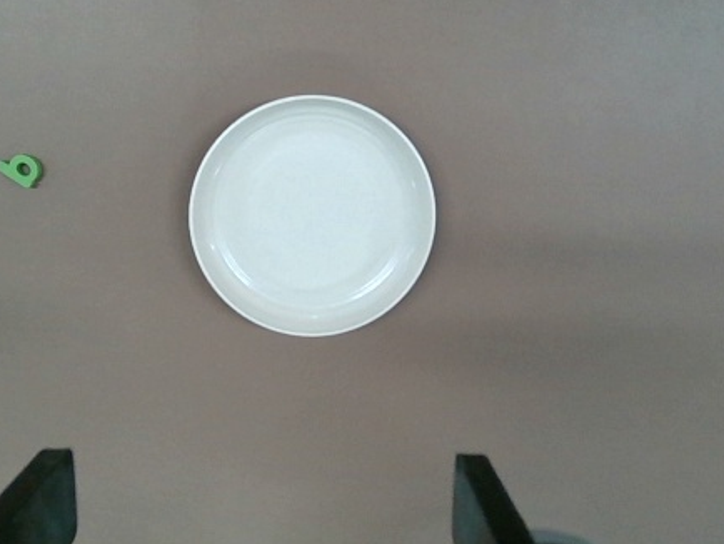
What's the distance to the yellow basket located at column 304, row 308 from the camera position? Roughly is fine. I don't see the yellow basket anywhere in the frame.
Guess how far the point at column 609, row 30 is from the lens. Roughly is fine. 0.52 m.
